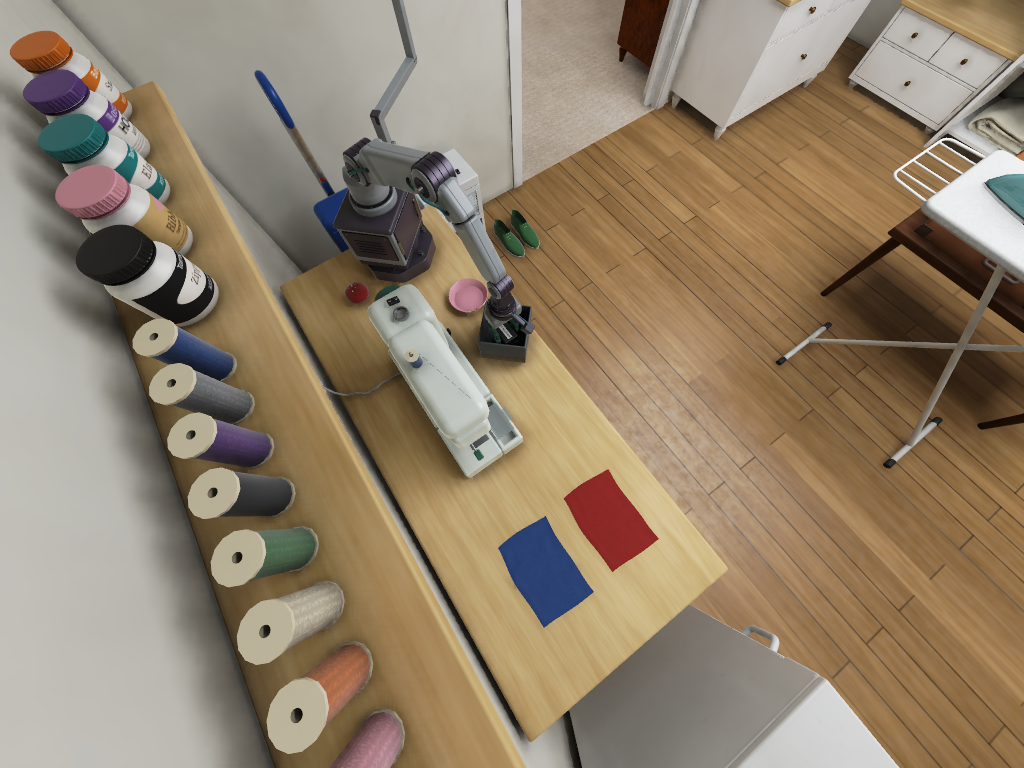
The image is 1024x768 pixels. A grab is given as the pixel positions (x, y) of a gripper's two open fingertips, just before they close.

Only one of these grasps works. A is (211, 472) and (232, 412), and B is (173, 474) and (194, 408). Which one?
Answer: A

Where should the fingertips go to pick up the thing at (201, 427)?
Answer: [[204, 474], [235, 410]]

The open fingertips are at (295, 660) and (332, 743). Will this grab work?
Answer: Yes

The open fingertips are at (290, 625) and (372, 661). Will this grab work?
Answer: No

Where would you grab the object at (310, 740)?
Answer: [[307, 651], [339, 735]]

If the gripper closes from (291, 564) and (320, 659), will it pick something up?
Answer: No

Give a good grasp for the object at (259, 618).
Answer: [[292, 576], [292, 664]]

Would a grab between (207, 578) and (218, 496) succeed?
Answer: No

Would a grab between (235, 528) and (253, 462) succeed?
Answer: Yes

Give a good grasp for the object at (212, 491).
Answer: [[231, 531], [252, 459]]

